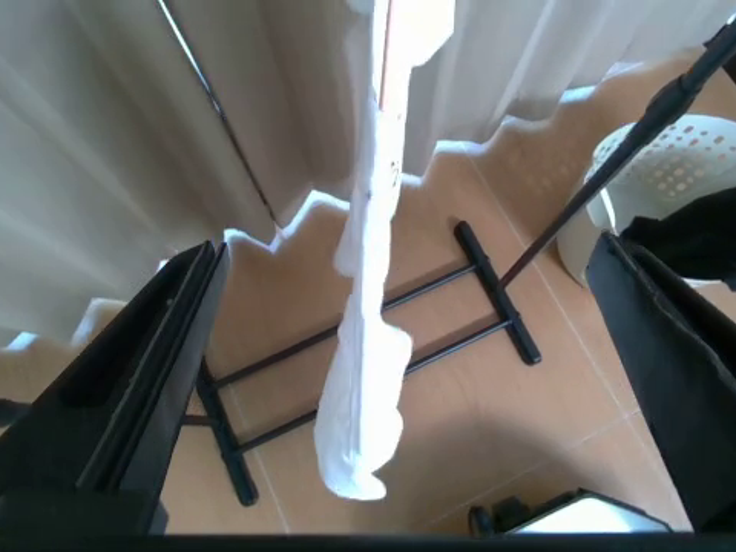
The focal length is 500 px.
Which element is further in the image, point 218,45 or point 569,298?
point 569,298

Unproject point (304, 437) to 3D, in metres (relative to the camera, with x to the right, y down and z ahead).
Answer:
(-0.150, 0.385, 1.180)

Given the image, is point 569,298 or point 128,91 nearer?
point 128,91

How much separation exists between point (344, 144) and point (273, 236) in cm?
33.7

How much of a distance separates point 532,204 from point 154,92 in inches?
39.14

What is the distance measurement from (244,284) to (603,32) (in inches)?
41.48

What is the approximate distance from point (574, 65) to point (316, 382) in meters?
0.965

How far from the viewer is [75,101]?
631mm

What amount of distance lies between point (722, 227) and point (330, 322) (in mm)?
886

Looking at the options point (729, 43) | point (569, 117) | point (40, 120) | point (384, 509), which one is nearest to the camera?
point (729, 43)

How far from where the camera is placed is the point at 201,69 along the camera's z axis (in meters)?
0.669

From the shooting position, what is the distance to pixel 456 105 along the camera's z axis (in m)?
1.118

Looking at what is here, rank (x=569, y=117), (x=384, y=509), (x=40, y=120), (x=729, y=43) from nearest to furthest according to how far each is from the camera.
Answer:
(x=729, y=43) < (x=40, y=120) < (x=384, y=509) < (x=569, y=117)

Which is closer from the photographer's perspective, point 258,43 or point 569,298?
point 258,43

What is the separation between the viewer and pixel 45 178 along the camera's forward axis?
718 mm

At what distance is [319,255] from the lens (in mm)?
1311

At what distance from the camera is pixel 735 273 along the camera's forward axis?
0.931m

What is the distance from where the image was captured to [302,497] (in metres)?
1.136

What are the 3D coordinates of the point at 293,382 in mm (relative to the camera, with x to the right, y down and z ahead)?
(-180, 260, 1210)

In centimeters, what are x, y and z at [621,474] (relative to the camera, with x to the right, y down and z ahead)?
(58.0, 45.5, 112.5)

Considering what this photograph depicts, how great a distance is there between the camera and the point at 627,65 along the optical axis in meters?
1.410

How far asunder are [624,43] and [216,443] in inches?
55.47

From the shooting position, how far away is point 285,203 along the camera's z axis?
114.1cm
